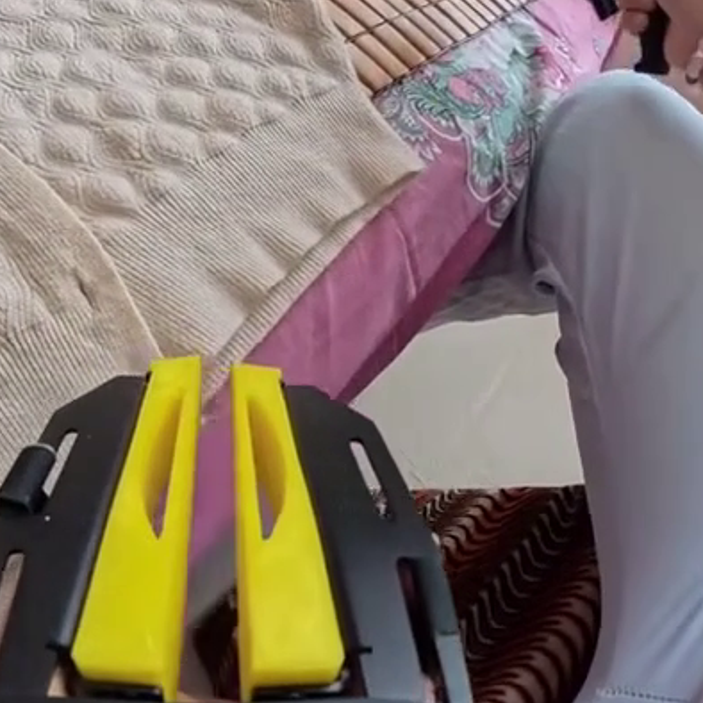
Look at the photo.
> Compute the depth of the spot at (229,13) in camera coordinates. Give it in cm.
27.2 centimeters
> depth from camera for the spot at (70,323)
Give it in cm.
18.5 centimeters
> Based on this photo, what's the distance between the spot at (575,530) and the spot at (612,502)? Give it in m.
0.087 meters
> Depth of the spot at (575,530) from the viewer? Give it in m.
0.380 meters
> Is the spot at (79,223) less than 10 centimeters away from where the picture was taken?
no
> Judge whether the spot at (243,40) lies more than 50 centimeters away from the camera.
no
